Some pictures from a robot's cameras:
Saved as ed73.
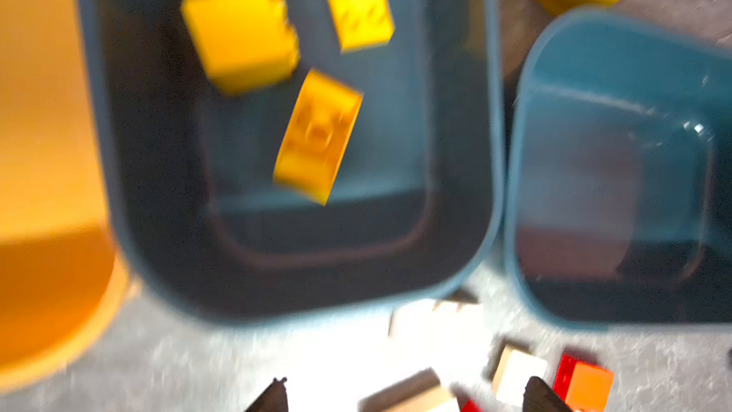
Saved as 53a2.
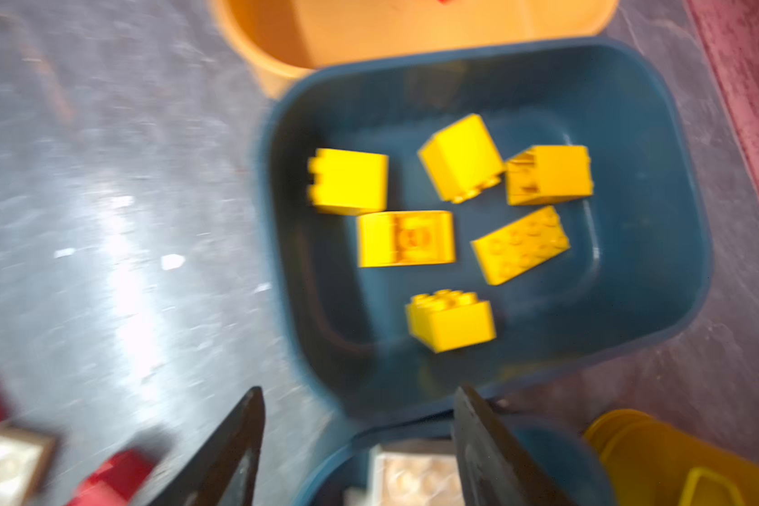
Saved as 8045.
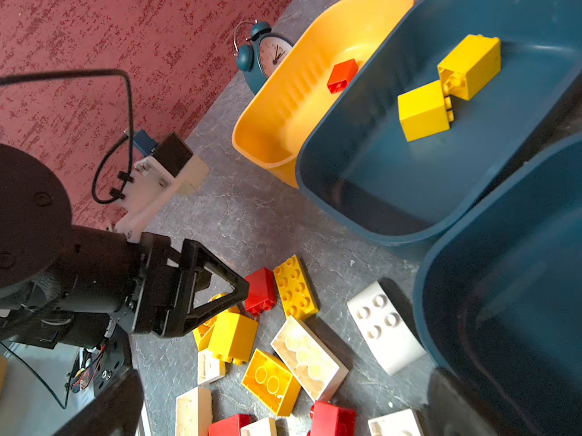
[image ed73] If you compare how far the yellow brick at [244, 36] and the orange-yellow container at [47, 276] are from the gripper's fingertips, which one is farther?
The orange-yellow container.
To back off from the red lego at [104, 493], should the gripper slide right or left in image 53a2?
Right.
